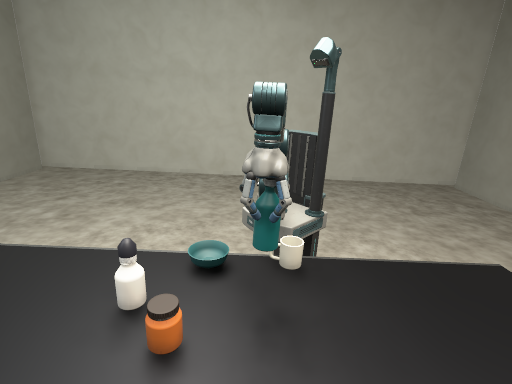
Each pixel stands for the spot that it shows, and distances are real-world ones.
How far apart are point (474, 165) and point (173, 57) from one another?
545.6 centimetres

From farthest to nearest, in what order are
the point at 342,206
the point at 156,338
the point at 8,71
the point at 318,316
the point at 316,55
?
the point at 8,71, the point at 342,206, the point at 316,55, the point at 318,316, the point at 156,338

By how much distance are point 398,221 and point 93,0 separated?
5671 mm

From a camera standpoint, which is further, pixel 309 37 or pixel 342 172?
pixel 342 172

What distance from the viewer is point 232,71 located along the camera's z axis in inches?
191.72

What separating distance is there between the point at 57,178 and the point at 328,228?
4357 millimetres

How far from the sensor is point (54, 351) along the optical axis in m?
0.579

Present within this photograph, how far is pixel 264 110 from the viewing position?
59.5 centimetres

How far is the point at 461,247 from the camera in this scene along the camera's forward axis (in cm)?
298.6

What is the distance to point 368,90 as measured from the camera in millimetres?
4970

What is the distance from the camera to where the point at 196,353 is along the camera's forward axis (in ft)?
1.938

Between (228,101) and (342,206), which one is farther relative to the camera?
(228,101)

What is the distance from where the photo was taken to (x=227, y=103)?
5.028 meters

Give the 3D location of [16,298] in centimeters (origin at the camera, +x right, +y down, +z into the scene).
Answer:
(-60.8, 27.0, 72.0)

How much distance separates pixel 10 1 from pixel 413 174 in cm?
735.4

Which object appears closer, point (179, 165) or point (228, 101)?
point (228, 101)

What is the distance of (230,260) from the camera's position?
0.940 m

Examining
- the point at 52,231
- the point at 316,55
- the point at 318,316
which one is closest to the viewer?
the point at 318,316

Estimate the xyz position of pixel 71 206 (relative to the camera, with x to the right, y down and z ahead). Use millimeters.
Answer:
(-2299, 181, 3535)

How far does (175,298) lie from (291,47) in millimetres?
4991

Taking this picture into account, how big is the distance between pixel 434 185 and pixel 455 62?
2162 mm

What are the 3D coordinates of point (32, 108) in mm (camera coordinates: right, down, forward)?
(-3973, -1484, 5043)

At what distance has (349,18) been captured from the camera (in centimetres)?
463.3
